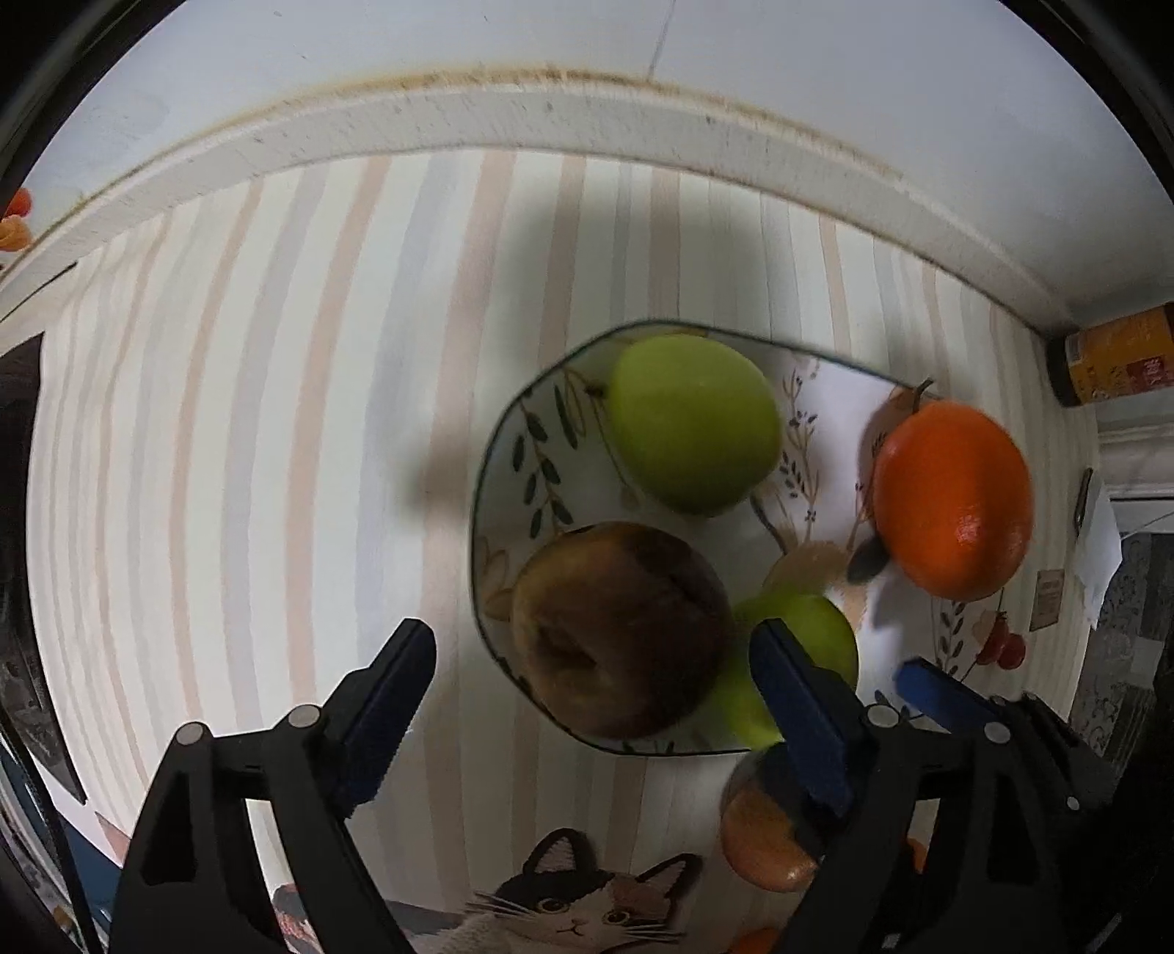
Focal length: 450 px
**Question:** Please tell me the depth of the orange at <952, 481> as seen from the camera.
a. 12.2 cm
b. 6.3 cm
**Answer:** a. 12.2 cm

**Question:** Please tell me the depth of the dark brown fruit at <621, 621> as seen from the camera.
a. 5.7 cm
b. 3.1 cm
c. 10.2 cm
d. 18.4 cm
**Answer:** c. 10.2 cm

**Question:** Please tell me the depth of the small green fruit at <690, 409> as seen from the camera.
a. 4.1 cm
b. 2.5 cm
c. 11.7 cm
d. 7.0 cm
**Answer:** c. 11.7 cm

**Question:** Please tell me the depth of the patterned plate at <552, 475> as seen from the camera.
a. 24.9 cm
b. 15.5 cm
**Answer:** b. 15.5 cm

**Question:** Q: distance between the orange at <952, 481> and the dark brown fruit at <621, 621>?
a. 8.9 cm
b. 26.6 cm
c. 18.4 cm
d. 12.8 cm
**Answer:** d. 12.8 cm

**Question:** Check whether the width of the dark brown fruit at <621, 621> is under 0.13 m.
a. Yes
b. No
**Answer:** a. Yes

